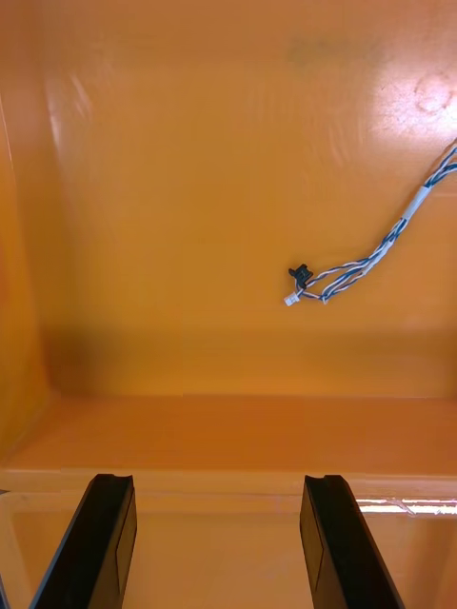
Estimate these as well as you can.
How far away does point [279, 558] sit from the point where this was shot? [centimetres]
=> Point [279, 558] has a depth from the camera of 30.8 cm.
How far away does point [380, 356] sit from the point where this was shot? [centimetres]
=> Point [380, 356] has a depth from the camera of 24.4 cm.
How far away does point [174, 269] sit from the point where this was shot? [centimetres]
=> Point [174, 269] has a depth from the camera of 22.8 cm.
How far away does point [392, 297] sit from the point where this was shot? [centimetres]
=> Point [392, 297] has a depth from the camera of 23.0 cm.
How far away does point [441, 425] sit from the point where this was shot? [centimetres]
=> Point [441, 425] has a depth from the camera of 23.1 cm.
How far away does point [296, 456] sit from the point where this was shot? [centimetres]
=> Point [296, 456] has a depth from the camera of 20.9 cm.
